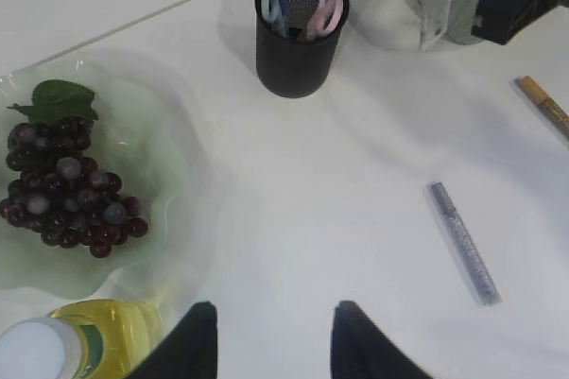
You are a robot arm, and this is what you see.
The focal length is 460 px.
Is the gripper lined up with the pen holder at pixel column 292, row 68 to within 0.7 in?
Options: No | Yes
No
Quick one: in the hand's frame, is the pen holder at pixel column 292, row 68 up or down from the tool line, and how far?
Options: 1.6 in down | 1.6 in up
1.6 in up
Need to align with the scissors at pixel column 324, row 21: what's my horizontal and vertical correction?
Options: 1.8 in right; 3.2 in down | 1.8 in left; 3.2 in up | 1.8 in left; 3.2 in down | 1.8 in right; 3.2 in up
1.8 in right; 3.2 in up
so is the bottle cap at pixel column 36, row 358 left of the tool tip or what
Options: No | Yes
Yes
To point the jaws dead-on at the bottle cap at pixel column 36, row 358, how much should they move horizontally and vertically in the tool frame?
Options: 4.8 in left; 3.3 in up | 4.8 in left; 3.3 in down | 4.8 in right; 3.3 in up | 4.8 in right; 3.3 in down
4.8 in left; 3.3 in down
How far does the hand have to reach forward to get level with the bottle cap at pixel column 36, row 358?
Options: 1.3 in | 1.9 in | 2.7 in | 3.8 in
3.8 in
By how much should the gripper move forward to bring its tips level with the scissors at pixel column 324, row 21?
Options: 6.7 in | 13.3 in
13.3 in
